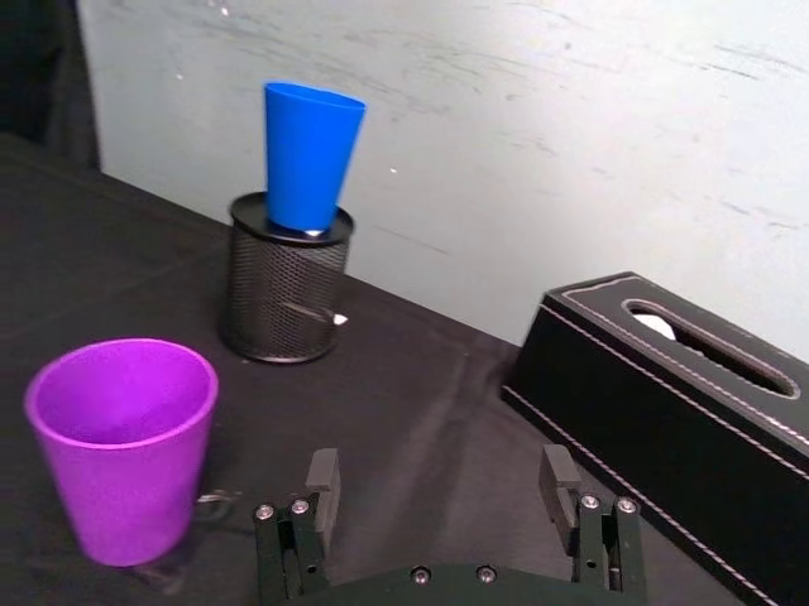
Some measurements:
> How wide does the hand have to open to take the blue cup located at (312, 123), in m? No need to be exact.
The physical width of the blue cup located at (312, 123) comes out to 0.05 m.
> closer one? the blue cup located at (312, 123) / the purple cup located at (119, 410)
Weighing the blue cup located at (312, 123) against the purple cup located at (119, 410) for camera distance, the nearer is the purple cup.
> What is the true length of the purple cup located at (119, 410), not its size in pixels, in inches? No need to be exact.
The real-world length of the purple cup located at (119, 410) comes to approximately 4 in.
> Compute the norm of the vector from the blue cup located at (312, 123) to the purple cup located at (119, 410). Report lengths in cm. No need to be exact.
As the crow flies, the blue cup located at (312, 123) to the purple cup located at (119, 410) is 18 cm.
